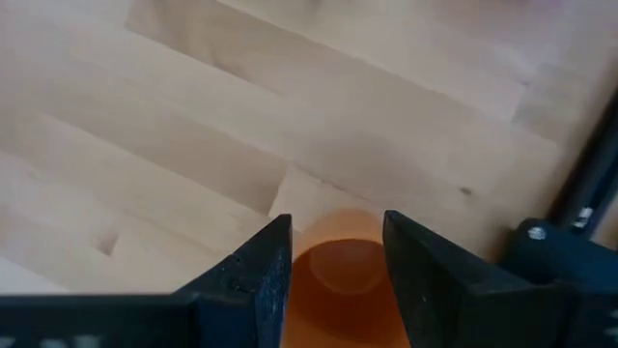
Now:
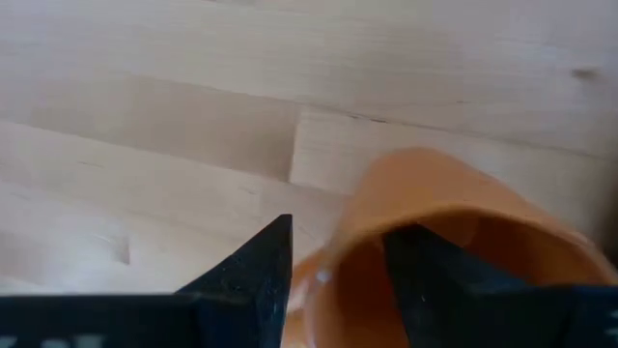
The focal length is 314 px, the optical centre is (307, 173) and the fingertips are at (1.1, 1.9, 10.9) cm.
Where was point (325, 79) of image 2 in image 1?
[307, 151]
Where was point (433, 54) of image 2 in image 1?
[379, 154]
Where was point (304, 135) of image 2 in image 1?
[286, 185]
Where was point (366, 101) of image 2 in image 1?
[331, 171]
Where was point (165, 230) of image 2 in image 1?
[155, 233]
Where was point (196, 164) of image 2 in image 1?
[199, 187]
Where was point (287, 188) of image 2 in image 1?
[264, 220]
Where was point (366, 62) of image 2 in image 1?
[336, 147]
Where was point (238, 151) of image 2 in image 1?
[235, 185]
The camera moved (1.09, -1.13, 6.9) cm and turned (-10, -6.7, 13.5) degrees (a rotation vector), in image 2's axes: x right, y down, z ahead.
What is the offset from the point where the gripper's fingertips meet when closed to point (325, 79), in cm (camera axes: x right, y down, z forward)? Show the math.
In image 1: (307, 151)
Lens distortion: small
With the camera's turn undone = (307, 151) rotated by (10, 6.7, -13.5) degrees = (332, 91)
Shift in y = 91 − 79 = 12 px
Pixels from centre = 91 − 173 = -82 px
Depth = (focal length × move down − pixels from centre × move ahead) ÷ shift = (314 × (-1.13) − (-82) × 6.9) ÷ 12 = (-354.82 − (-565.8)) ÷ 12 = 210.98 ÷ 12 = 17.6 cm
Right of the camera = (x − centre x) × depth ÷ focal length = (325 − 307) × 17.6 ÷ 314 = 1.0 cm
Down from the camera = (y − centre y) × depth ÷ focal length = (79 − 173) × 17.6 ÷ 314 = -5.3 cm
Offset = (right, down, depth) − fingertips = (1.0, -5.3, 17.6) − (1.1, 1.9, 10.9) = (-0.1, -7.2, 6.7) cm
Would closing now pinch that exact spot? no
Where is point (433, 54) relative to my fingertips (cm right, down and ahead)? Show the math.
In image 1: (379, 154)
Lens distortion: small
With the camera's turn undone = (379, 154) rotated by (10, 6.7, -13.5) degrees = (408, 75)
Shift in x = 408 − 433 = -25 px
Pixels from centre = 408 − 307 = 101 px
Depth = (focal length × move right − pixels from centre × move ahead) ÷ shift = (314 × 1.09 − 101 × 6.9) ÷ (-25) = (342.26 − 696.9) ÷ (-25) = -354.64 ÷ (-25) = 14.2 cm
Right of the camera = (x − centre x) × depth ÷ focal length = (433 − 307) × 14.2 ÷ 314 = 5.7 cm
Down from the camera = (y − centre y) × depth ÷ focal length = (54 − 173) × 14.2 ÷ 314 = -5.4 cm
Offset = (right, down, depth) − fingertips = (5.7, -5.4, 14.2) − (1.1, 1.9, 10.9) = (4.6, -7.3, 3.3) cm
Would closing now pinch that exact spot? no
